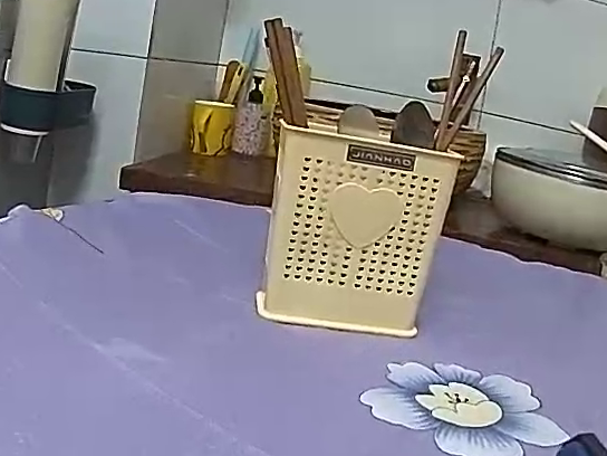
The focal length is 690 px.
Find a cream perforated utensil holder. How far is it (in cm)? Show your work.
Pixel: (357, 207)
Edges: (271, 220), (435, 243)
Size in pixels = √((435 − 271)² + (243 − 220)²) = 166 px
Real size ≈ 13.2 cm
Depth = focal length × real size ÷ size in pixels = 690 × 13.2 ÷ 166 = 54.9 cm
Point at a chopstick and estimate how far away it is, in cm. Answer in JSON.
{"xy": [469, 101], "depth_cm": 58.4}
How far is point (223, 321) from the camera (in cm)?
52.2
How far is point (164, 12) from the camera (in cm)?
114.6
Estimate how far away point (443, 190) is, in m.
0.522
